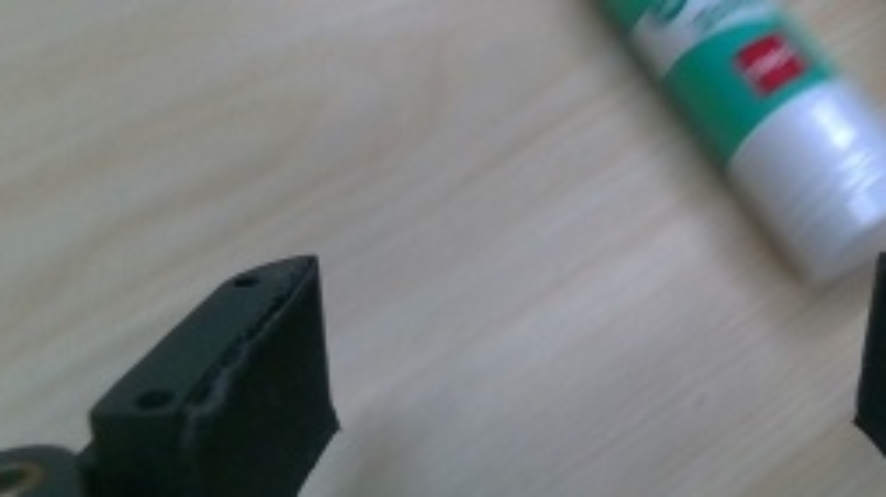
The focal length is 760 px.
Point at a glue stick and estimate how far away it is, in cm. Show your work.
Location: (838, 190)
Edge pixels: (679, 103), (785, 12)
Apparent size = sqrt((785 - 679)**2 + (103 - 12)**2) = 140 px
Physical size ~ 2.4 cm
Depth = focal length * physical size / apparent size = 760 * 2.4 / 140 = 13.0 cm
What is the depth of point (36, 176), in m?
0.145
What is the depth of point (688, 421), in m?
0.129
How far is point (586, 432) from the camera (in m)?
0.127
